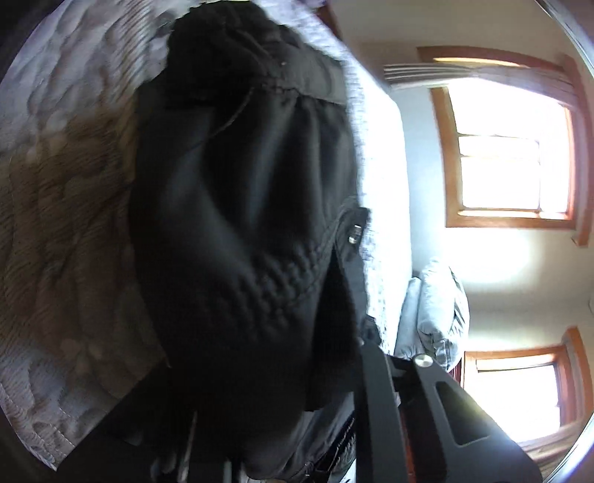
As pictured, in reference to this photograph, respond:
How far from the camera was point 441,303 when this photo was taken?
3.694 ft

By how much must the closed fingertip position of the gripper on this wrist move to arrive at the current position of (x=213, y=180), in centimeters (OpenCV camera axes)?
(-2.8, -5.8, -6.0)

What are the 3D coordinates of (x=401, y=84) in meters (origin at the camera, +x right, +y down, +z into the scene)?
(0.758, -1.207, 1.244)

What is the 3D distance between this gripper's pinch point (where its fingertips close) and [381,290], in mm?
625

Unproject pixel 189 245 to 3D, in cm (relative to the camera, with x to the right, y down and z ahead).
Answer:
(-3.3, -0.2, 6.7)

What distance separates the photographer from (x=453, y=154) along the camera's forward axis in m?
1.480

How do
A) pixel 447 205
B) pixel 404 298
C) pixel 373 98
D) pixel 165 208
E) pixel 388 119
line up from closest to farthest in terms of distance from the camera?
pixel 165 208 < pixel 373 98 < pixel 388 119 < pixel 404 298 < pixel 447 205

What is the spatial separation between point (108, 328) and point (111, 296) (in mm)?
15

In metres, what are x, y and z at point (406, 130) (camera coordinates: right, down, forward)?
(0.880, -0.963, 1.549)

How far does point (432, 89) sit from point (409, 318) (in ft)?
5.766

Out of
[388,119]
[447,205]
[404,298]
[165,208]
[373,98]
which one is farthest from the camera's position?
[447,205]

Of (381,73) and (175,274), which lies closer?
(175,274)

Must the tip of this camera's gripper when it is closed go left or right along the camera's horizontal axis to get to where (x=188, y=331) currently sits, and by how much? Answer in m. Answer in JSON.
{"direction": "left", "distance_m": 0.039}

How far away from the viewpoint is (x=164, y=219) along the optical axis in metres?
0.064

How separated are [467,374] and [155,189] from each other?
2286 millimetres

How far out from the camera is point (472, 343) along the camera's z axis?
1652 millimetres

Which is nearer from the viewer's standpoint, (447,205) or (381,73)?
(381,73)

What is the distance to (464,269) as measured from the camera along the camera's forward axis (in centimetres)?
180.5

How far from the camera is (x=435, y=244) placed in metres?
1.849

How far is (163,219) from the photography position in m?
0.064

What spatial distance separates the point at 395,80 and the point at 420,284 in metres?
1.460

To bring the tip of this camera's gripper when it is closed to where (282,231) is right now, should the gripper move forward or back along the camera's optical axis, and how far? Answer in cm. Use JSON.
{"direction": "back", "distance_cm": 5.0}

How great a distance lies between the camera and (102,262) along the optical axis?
7.1cm

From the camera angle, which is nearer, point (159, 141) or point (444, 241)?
point (159, 141)

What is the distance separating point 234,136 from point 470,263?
7.775 feet

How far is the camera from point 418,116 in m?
1.453

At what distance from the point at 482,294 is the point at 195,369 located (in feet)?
8.540
